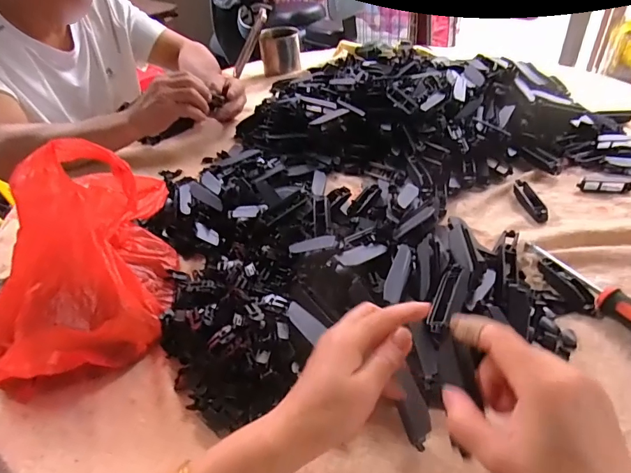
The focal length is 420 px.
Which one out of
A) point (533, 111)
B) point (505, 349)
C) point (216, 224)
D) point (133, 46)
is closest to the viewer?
point (505, 349)

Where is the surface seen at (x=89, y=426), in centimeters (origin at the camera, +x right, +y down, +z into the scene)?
(-19.3, 16.2, 36.1)

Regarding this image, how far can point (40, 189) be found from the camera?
1.179 feet

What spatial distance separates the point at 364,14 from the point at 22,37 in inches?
72.06

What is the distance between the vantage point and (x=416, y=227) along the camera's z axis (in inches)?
17.43

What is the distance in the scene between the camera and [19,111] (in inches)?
31.43

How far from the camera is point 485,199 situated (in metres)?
0.554

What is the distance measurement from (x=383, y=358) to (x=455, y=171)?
365 mm

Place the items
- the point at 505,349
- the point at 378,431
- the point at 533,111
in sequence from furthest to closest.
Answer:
the point at 533,111
the point at 378,431
the point at 505,349

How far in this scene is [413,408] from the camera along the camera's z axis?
33.7cm

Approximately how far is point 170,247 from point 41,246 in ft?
0.508

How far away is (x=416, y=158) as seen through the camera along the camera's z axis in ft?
1.925

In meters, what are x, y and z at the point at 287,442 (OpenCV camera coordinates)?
(-0.017, 0.127, 0.258)

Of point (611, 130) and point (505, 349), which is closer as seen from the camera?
point (505, 349)

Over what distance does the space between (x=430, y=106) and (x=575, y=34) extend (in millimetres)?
1502

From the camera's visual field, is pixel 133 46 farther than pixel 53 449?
Yes

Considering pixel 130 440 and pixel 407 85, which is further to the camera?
pixel 407 85

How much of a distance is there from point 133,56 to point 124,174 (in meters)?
0.689

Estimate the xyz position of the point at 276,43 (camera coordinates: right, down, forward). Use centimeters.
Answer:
(-8.4, -42.2, 91.4)

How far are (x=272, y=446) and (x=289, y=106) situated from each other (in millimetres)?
527

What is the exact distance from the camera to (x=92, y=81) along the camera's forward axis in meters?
0.929

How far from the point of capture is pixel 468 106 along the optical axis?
2.080ft

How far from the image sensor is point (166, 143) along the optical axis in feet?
2.480
